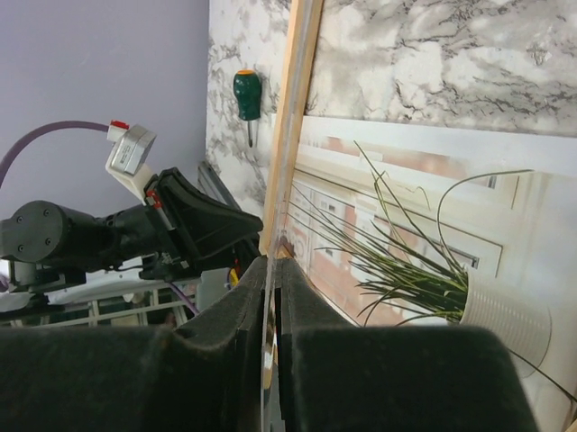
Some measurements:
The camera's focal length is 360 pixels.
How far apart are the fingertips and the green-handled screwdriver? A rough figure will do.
Distance from the fingertips to the green-handled screwdriver: 34 cm.
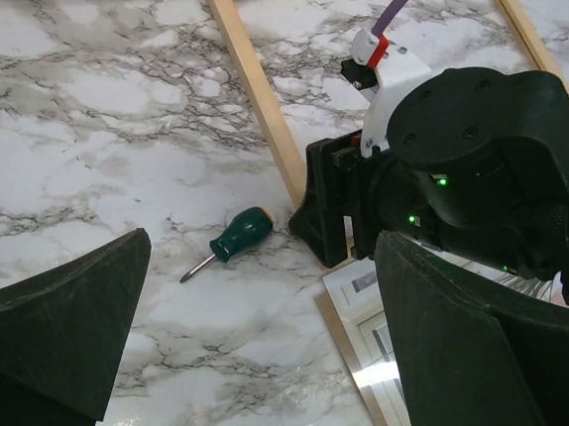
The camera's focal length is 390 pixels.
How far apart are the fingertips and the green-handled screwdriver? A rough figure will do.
Distance from the fingertips to the green-handled screwdriver: 20 cm.
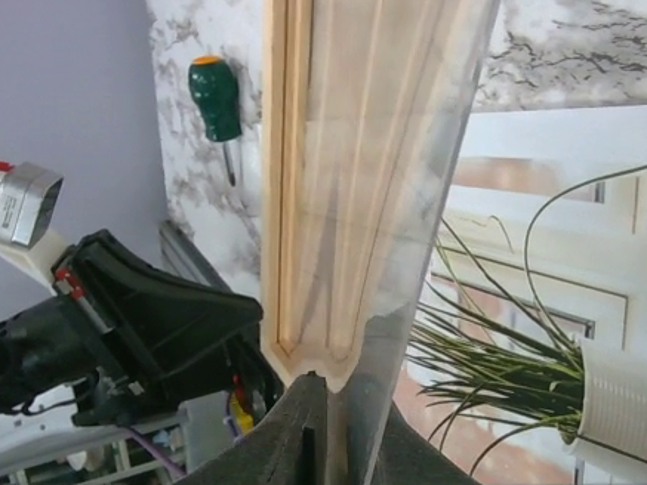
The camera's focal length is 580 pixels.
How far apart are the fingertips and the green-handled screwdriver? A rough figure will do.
Distance from the fingertips to the green-handled screwdriver: 35 cm.
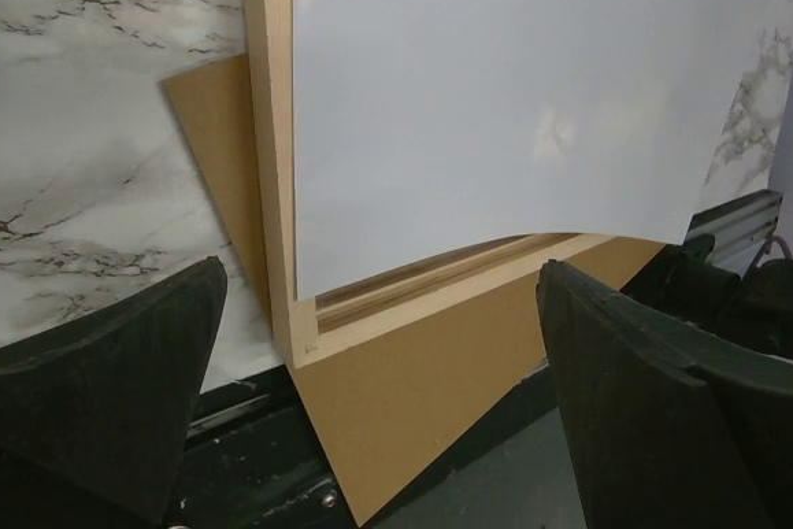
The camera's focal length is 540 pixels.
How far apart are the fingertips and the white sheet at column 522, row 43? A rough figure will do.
Distance from the fingertips to the white sheet: 20 cm.
